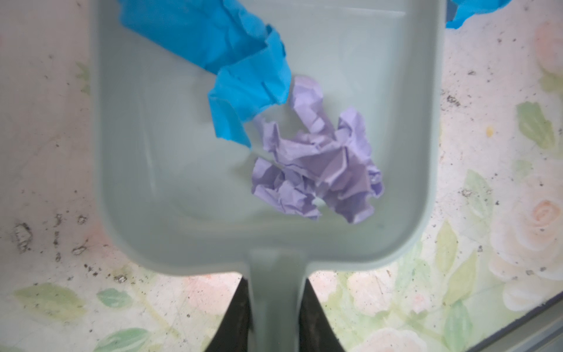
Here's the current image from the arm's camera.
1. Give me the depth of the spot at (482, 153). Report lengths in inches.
6.6 inches
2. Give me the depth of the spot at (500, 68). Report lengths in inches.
6.5 inches
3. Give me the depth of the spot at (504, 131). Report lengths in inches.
6.7 inches
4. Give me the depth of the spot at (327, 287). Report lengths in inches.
6.3 inches
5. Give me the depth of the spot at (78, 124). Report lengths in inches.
5.1 inches
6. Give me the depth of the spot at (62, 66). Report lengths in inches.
4.9 inches
